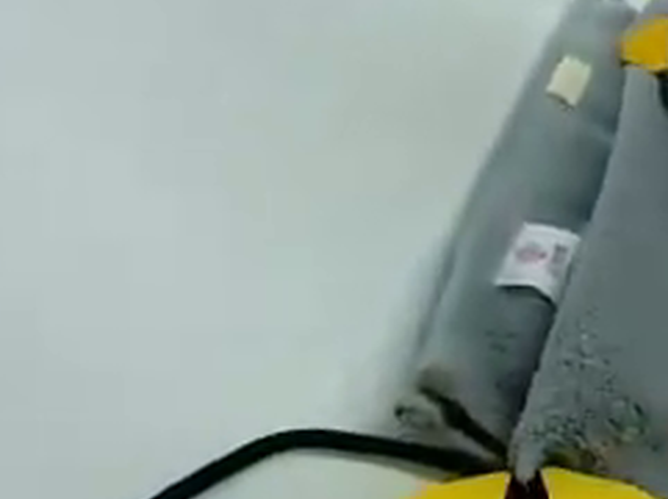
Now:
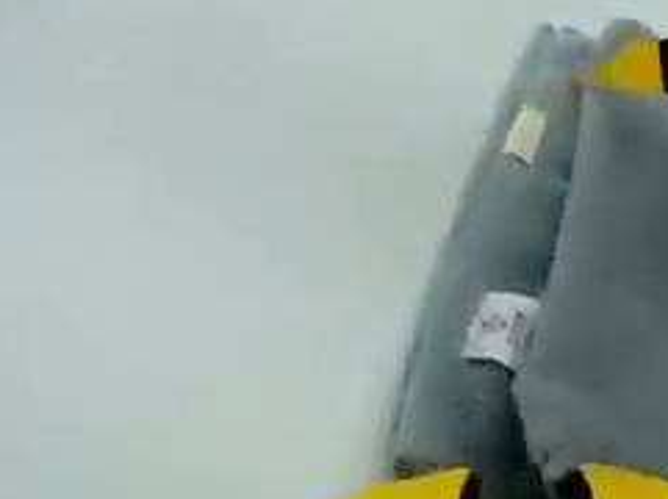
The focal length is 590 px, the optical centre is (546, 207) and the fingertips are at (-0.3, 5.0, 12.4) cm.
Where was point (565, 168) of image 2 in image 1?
[608, 120]
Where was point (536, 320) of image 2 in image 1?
[576, 255]
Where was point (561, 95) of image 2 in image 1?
[604, 54]
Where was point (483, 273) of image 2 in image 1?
[522, 203]
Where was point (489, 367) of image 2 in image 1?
[526, 295]
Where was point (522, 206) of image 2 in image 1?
[563, 147]
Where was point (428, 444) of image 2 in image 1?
[458, 366]
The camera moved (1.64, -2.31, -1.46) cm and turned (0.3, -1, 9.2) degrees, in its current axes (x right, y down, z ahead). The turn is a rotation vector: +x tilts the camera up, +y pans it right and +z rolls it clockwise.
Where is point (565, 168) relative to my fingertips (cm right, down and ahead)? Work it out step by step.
Match in image 1: (608, 120)
Lens distortion: small
With the camera's turn undone = (608, 120) rotated by (-0.3, 1, -9.2) degrees = (604, 113)
Parallax in y = 113 − 168 = -55 px
Pixels from centre = 113 − 207 = -94 px
Depth = (focal length × move down − pixels from centre × move ahead) ÷ parallax = (590 × (-2.31) − (-94) × (-1.46)) ÷ (-55) = (-1362.9 − 137.24) ÷ (-55) = -1500.14 ÷ (-55) = 27.3 cm
Right of the camera = (x − centre x) × depth ÷ focal length = (565 − 546) × 27.3 ÷ 590 = 0.9 cm
Down from the camera = (y − centre y) × depth ÷ focal length = (168 − 207) × 27.3 ÷ 590 = -1.8 cm
Offset = (right, down, depth) − fingertips = (0.9, -1.8, 27.3) − (-0.3, 5.0, 12.4) = (1.2, -6.8, 14.9) cm
Would the fingertips close on that exact spot? no
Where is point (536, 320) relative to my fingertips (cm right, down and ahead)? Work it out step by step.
Match in image 1: (576, 255)
Lens distortion: small
With the camera's turn undone = (576, 255) rotated by (-0.3, 1, -9.2) degrees = (594, 252)
Parallax in y = 252 − 320 = -68 px
Pixels from centre = 252 − 207 = 45 px
Depth = (focal length × move down − pixels from centre × move ahead) ÷ parallax = (590 × (-2.31) − 45 × (-1.46)) ÷ (-68) = (-1362.9 − (-65.7)) ÷ (-68) = -1297.2 ÷ (-68) = 19.1 cm
Right of the camera = (x − centre x) × depth ÷ focal length = (536 − 546) × 19.1 ÷ 590 = -0.3 cm
Down from the camera = (y − centre y) × depth ÷ focal length = (320 − 207) × 19.1 ÷ 590 = 3.7 cm
Offset = (right, down, depth) − fingertips = (-0.3, 3.7, 19.1) − (-0.3, 5.0, 12.4) = (0.0, -1.3, 6.7) cm
Would the fingertips close on that exact spot? no
